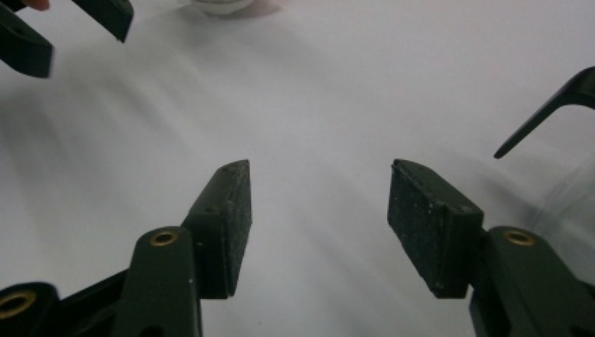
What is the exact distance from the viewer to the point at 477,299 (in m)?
0.068

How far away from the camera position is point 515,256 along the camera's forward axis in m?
0.061

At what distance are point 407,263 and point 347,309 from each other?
0.038 metres

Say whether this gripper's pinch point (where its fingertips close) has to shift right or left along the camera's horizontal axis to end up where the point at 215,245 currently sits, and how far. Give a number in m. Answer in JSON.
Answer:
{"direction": "left", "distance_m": 0.028}

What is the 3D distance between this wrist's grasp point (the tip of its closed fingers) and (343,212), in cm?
6.8

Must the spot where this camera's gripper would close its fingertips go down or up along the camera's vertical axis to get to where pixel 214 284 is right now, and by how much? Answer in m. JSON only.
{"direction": "down", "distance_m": 0.021}

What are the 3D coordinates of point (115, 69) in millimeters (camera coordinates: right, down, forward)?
(-172, -94, 287)

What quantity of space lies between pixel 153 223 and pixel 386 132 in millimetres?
160

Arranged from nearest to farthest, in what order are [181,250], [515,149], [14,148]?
[181,250]
[515,149]
[14,148]

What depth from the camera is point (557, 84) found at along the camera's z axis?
0.199m

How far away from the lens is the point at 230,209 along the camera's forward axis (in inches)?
3.04

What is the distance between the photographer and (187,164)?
0.212 meters

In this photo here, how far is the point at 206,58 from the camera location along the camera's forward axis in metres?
0.275

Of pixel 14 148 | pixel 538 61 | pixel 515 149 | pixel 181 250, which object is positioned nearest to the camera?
pixel 181 250

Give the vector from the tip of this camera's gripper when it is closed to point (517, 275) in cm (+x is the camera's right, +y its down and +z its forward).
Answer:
(3.2, 1.3, -5.6)

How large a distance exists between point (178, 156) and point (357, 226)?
0.439ft

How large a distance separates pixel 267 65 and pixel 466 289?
226 millimetres

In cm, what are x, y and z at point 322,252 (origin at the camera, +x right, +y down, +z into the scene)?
(1.4, 4.5, 16.5)

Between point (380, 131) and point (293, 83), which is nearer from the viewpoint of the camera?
point (380, 131)

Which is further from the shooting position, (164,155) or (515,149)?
(164,155)

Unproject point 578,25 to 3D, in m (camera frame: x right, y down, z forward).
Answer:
(0.208, -0.105, 0.224)

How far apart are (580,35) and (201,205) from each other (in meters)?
0.289

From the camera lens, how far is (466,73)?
8.53 inches

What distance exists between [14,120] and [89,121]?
0.261 feet

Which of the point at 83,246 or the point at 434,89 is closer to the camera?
the point at 83,246

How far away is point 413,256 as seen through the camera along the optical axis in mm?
87

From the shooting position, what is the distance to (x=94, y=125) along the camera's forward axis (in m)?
0.250
